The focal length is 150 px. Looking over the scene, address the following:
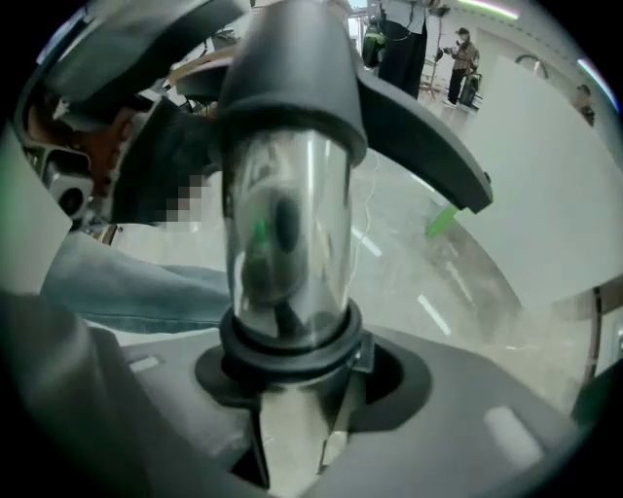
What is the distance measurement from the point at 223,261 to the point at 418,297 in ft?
2.23

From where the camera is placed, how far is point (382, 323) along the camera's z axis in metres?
0.37

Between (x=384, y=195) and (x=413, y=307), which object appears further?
(x=384, y=195)

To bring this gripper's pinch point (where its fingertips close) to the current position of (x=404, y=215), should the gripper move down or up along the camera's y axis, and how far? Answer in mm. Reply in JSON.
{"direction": "up", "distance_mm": 180}

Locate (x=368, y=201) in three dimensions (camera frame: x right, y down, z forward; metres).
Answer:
(0.218, -0.184, 0.542)

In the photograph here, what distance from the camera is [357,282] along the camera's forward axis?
0.43m

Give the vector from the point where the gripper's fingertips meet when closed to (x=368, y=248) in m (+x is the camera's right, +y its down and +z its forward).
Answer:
(0.190, -0.053, 0.361)

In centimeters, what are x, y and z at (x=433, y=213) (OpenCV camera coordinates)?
(48.7, -14.2, 48.7)

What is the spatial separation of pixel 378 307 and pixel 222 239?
62.0 centimetres

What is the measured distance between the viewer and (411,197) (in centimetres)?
53.1

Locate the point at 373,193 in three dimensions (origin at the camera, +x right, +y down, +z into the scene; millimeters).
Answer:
(248, -229, 559)

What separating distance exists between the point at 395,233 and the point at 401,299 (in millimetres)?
222

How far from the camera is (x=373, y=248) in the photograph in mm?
465

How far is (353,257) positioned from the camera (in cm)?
46.0

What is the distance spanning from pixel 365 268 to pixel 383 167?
520 mm

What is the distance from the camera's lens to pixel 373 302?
15.75 inches

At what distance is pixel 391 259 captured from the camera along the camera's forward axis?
0.44m

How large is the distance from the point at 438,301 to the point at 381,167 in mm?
617

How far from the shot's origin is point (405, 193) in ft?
1.78

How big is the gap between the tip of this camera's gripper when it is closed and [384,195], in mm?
601

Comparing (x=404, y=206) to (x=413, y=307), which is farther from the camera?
(x=404, y=206)

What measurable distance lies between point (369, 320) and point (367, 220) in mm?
337

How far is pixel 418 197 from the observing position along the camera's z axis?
0.53 metres
